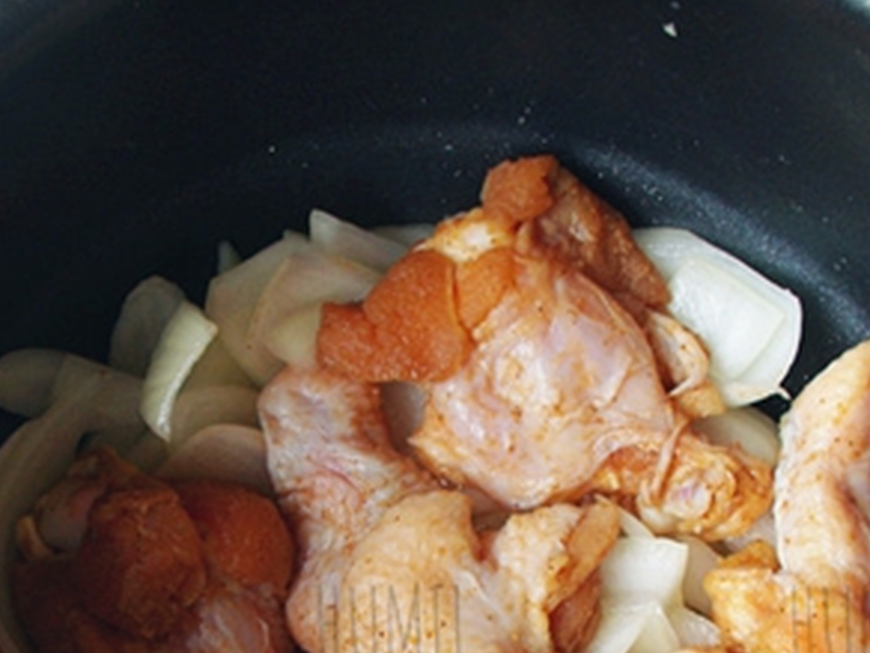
Less than 20 cm between the lens and the marinated chicken piece seen at column 844, row 597?
=> No
Roughly how far is the raw chicken drumstick seen at column 546, row 362 from the sliced onion seen at column 19, row 493 in the actual scene, in centimeters?
=> Roughly 10.8 cm
Is the raw chicken drumstick seen at column 546, row 362 more distant from the camera than 53 cm?
=> No
What distance is the sliced onion seen at column 19, row 493 from the camera at, in centimeters?
=> Roughly 42.1 cm
I want to know how far the spot at column 639, row 201 is from the camera. Answer in centimeters.
=> Roughly 44.1 cm
depth of the spot at column 314, row 529
Answer in centimeters.
=> Roughly 42.3 cm
